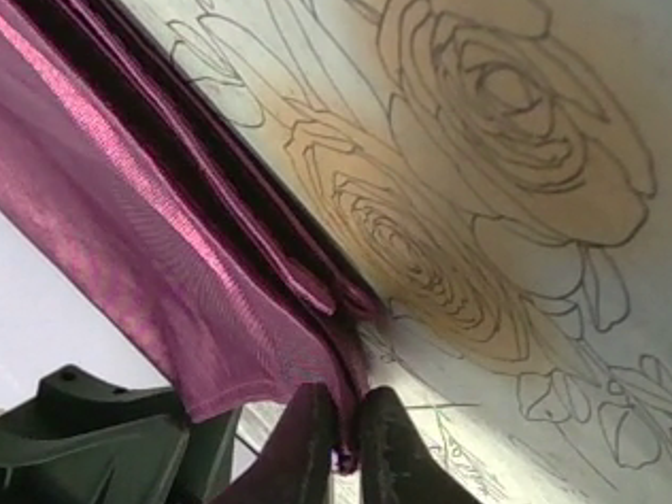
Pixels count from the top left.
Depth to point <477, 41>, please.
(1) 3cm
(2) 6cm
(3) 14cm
2
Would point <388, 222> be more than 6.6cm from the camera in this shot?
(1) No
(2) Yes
2
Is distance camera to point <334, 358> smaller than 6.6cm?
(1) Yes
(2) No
2
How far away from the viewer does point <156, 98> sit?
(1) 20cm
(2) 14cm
2
